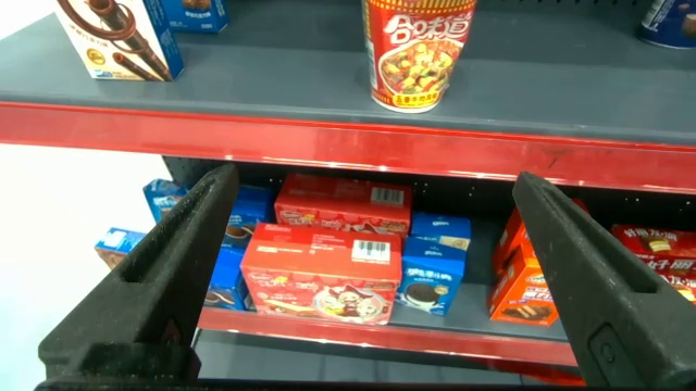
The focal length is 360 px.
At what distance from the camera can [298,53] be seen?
40.2 cm

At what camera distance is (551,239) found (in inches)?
4.06

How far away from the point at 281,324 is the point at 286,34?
1.494ft

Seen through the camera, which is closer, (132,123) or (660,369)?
(660,369)

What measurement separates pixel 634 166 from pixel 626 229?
0.371 metres

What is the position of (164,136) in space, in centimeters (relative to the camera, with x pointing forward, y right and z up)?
(34.8, -17.7, 5.9)

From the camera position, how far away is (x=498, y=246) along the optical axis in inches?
26.00

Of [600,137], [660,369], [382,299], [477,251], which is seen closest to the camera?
[660,369]

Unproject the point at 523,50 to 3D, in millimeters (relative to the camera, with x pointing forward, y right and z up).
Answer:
(405, 200, 166)

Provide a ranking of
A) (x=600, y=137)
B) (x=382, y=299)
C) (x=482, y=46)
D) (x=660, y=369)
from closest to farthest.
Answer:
(x=660, y=369)
(x=600, y=137)
(x=482, y=46)
(x=382, y=299)

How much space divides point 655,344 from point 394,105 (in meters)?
0.273

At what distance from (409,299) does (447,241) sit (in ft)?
0.392

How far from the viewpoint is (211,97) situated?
1.126ft

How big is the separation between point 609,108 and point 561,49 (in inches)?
4.71

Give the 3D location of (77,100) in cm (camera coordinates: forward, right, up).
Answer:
(35.7, -26.9, 9.6)

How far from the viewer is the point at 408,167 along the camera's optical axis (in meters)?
0.320

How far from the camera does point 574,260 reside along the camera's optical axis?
93 millimetres

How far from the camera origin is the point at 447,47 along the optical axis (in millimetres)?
288

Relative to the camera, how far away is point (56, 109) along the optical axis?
1.175ft

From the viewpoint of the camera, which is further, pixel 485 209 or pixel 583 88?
pixel 485 209

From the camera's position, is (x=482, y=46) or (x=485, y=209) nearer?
(x=482, y=46)

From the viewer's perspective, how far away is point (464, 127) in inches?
12.17

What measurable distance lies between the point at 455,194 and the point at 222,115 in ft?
1.742
